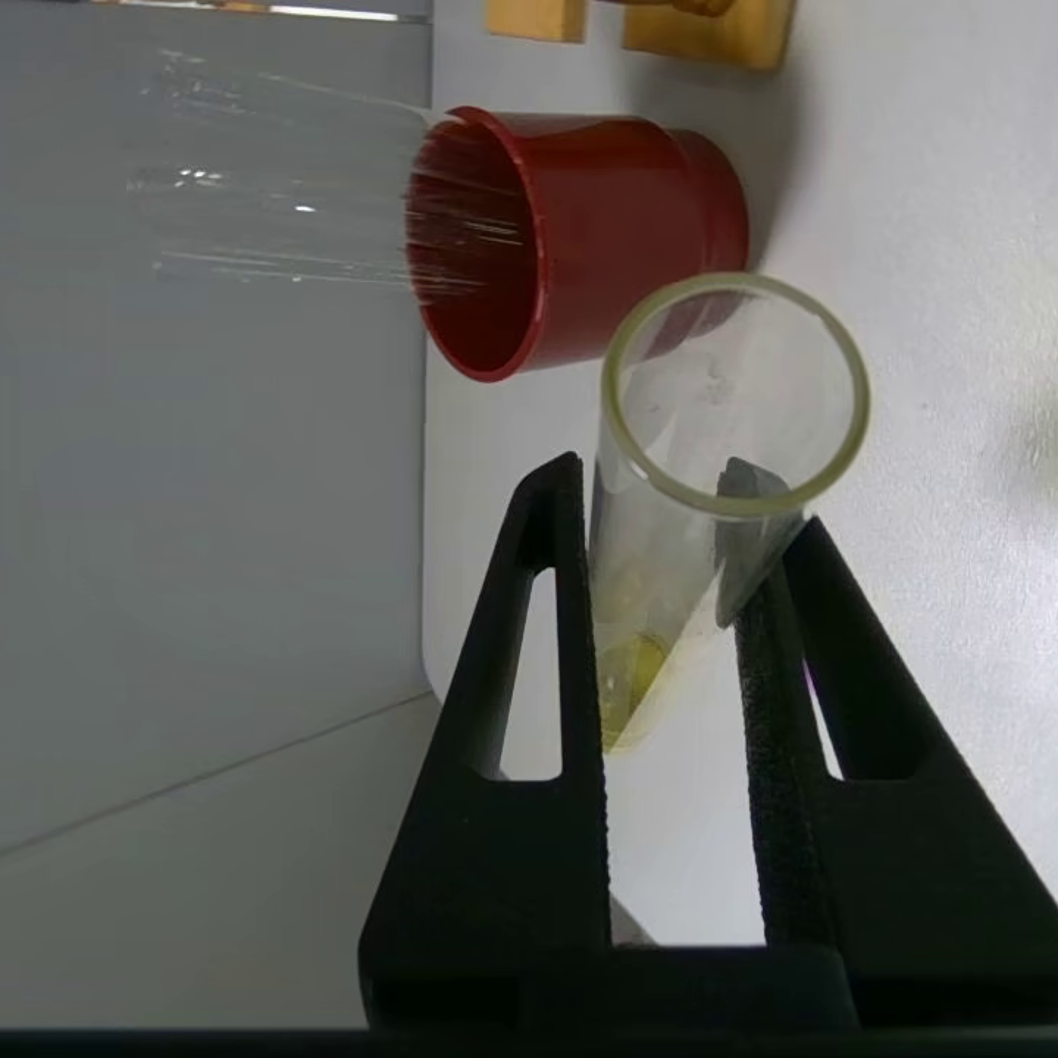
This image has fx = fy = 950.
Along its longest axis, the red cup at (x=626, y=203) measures eleven centimetres.
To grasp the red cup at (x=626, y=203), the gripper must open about seven centimetres.
